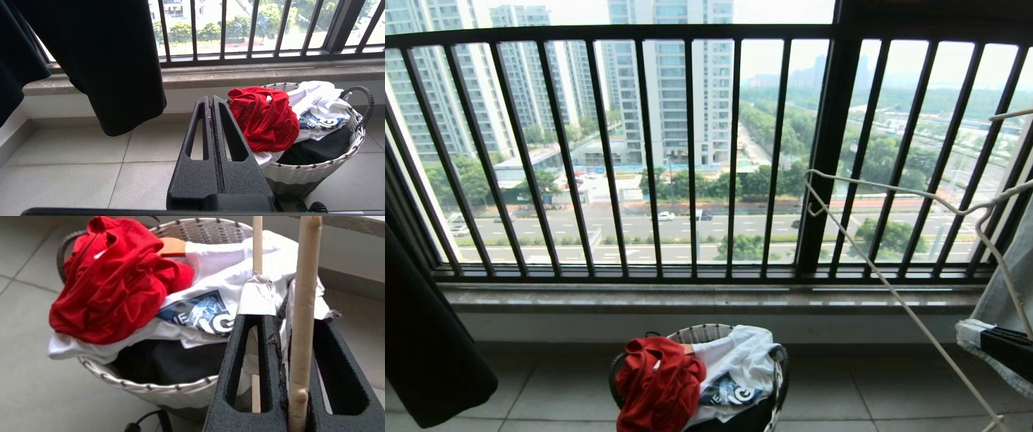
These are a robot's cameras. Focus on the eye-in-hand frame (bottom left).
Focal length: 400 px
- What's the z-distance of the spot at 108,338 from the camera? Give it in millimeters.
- 636 mm
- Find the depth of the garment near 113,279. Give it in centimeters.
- 60.5 cm
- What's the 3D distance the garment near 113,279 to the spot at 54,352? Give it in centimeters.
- 15.4 cm
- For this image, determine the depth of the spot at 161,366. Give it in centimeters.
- 64.0 cm
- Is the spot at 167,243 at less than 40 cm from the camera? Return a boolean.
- false
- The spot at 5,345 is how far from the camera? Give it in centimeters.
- 111.8 cm
